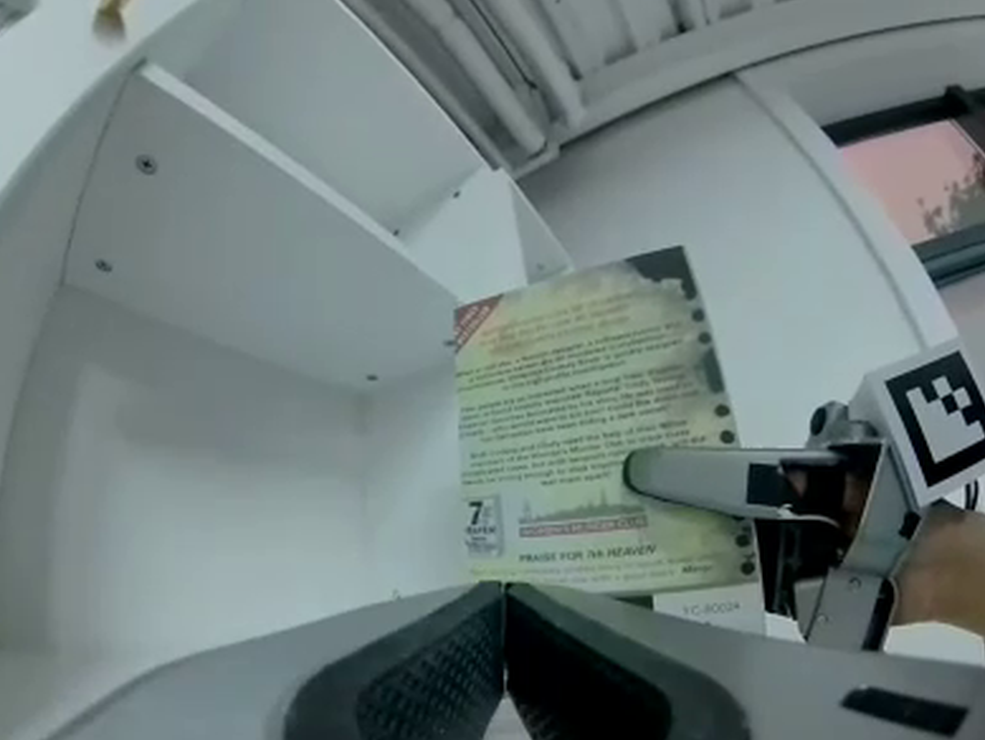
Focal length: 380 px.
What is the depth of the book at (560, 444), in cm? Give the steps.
Physical span ≈ 17.0 cm
Opposite edges: (460, 465), (733, 410)
Span in pixels = sqrt((733 - 460)^2 + (465 - 410)^2) = 278 px
Depth = focal length * physical span / span in pixels = 380 * 17.0 / 278 = 23.2 cm
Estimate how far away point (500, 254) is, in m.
0.479
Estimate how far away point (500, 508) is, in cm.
23.4
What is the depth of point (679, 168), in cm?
109.2
